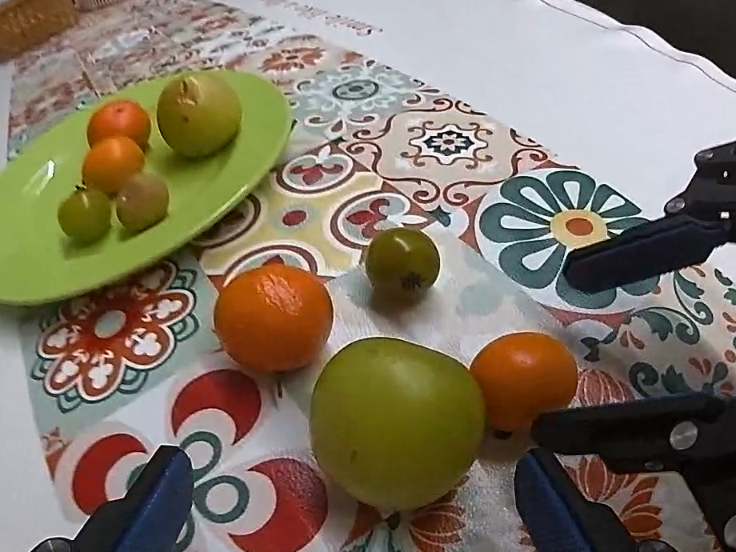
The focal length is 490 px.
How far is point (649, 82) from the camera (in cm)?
30.4
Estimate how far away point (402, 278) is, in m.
0.176
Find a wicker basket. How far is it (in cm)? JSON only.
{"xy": [36, 15], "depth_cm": 57.5}
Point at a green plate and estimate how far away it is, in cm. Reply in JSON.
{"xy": [18, 258], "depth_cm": 22.3}
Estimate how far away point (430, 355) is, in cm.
12.6
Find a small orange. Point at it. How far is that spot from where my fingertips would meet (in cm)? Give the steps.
Where the fingertips would meet: at (351, 451), depth ≈ 13.1 cm
Small orange: at (271, 318), depth ≈ 15.3 cm
Ahead = object depth - fingertip depth = 15.3 - 13.1 = 2.2 cm
Right of the fingertips ≈ -2.5 cm
Down from the fingertips ≈ -3.6 cm
Straight-line distance = √(ahead² + right² + down²) = √(2.2² + (-2.5)² + (-3.6)²) = 4.9 cm
